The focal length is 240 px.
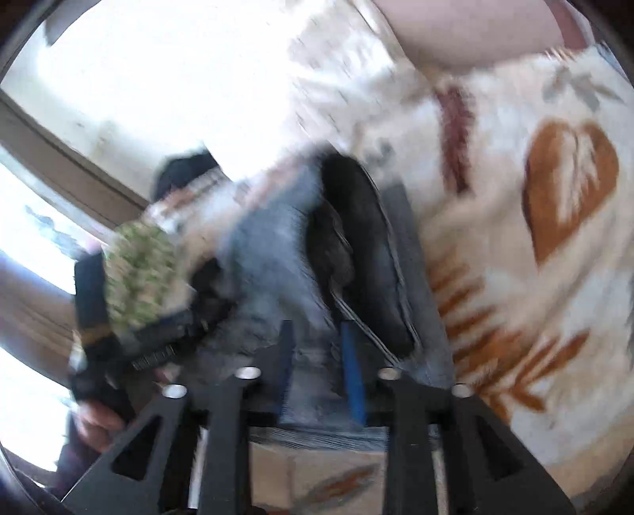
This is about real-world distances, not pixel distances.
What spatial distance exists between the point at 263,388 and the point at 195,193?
56.5cm

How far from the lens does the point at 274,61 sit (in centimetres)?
26.7

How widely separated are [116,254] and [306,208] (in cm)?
46.3

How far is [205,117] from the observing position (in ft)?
1.257

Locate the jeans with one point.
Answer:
(277, 269)

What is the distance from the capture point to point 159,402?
0.182 ft

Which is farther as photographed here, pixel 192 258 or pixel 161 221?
pixel 161 221

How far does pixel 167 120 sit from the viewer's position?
0.683m

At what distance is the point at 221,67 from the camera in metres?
0.329

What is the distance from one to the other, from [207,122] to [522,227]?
20.08 inches

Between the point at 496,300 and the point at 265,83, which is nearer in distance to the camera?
the point at 496,300

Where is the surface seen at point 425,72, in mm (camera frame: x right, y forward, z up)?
(169, 258, 294)

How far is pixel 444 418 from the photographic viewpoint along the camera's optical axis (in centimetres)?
5.8

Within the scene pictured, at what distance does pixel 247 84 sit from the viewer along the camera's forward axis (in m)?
0.296

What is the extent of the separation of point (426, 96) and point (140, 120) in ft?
3.340

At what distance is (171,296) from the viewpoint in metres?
0.437

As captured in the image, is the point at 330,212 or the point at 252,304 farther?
the point at 252,304

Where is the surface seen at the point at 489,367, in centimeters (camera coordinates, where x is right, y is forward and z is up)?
(10.1, 10.5, -6.0)
